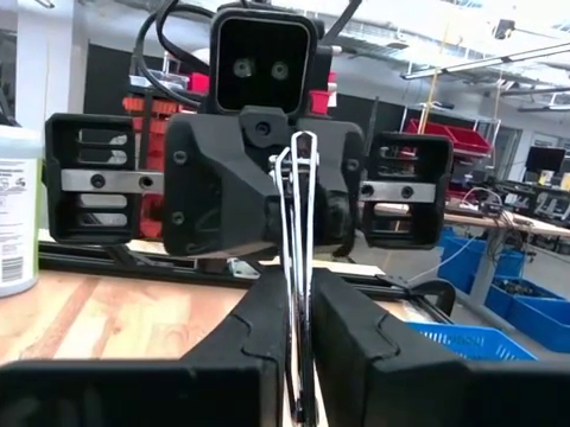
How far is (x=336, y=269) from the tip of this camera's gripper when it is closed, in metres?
0.680

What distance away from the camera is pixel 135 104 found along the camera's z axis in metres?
2.346

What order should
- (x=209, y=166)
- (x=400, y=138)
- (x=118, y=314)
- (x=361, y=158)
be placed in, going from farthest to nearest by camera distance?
(x=118, y=314), (x=400, y=138), (x=361, y=158), (x=209, y=166)

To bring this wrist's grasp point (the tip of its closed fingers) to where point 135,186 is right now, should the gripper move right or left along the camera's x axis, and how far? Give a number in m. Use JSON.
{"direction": "left", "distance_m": 0.070}

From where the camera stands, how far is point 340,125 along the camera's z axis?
0.554 feet

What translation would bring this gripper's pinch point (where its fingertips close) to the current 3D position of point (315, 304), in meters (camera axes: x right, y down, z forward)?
(0.005, 0.002, -0.021)

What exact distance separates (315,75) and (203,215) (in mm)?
96

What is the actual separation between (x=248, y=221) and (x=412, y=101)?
5.385 metres

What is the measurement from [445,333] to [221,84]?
460 millimetres

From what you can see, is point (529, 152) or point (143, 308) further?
point (529, 152)

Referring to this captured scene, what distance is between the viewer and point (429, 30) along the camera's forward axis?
472.2 cm

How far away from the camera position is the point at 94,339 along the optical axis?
42.3 centimetres

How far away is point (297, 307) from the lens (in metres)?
0.097

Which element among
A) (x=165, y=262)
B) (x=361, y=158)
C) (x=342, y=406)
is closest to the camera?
(x=342, y=406)

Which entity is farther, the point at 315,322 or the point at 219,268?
the point at 219,268

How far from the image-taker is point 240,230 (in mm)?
123

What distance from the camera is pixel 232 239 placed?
128 millimetres

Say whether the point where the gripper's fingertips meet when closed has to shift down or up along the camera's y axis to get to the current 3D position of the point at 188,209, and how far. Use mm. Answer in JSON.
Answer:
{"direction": "up", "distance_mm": 21}

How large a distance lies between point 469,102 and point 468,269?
9.614 ft

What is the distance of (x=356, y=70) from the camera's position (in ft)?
15.856

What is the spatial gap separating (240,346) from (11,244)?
519 mm

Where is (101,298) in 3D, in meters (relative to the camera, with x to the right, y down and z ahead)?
(-0.257, 0.119, 0.516)

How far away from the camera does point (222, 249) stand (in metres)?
0.139

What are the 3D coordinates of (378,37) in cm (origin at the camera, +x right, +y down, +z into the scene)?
(112.3, -214.7, 475.9)

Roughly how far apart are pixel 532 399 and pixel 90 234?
174mm

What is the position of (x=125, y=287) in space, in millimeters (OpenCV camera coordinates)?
(-239, 111, 556)
